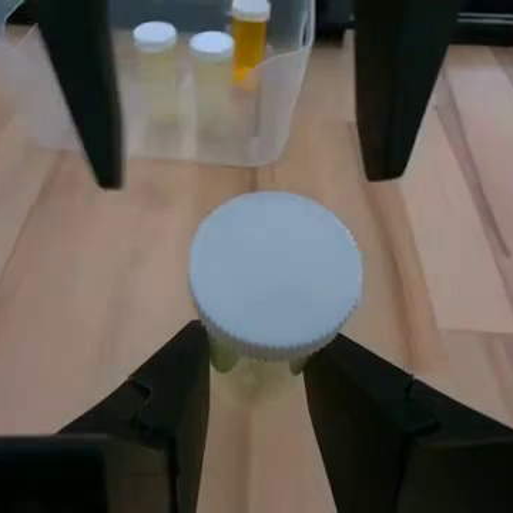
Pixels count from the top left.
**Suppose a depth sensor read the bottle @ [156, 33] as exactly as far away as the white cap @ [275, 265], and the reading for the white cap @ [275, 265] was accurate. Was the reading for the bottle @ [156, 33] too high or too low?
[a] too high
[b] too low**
[b] too low

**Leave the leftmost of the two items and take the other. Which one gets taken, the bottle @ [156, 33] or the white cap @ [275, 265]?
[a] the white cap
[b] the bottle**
[a] the white cap

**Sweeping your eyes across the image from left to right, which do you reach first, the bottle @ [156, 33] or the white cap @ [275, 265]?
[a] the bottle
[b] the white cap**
[a] the bottle

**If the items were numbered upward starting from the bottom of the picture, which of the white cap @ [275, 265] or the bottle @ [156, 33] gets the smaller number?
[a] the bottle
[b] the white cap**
[b] the white cap

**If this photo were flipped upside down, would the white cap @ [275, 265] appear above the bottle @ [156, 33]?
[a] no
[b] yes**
[b] yes

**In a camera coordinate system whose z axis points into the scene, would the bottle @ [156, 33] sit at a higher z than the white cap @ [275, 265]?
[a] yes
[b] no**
[a] yes

